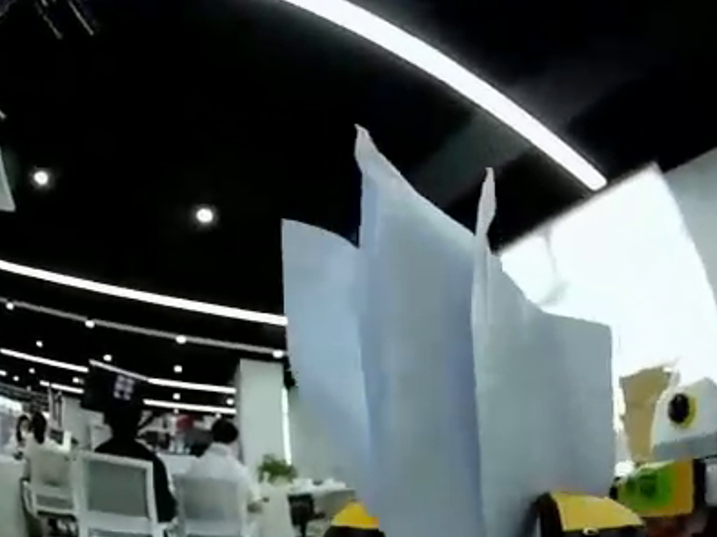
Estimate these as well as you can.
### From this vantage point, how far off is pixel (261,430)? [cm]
The depth is 540.5 cm.

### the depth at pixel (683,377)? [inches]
64.2 in.

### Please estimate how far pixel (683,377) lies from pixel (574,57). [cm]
Roughly 216.3 cm.

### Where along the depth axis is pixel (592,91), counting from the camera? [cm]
The camera is 204.8 cm from pixel (592,91).

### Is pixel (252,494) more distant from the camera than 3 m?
No

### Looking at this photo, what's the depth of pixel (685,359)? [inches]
I'd say 65.1 in.

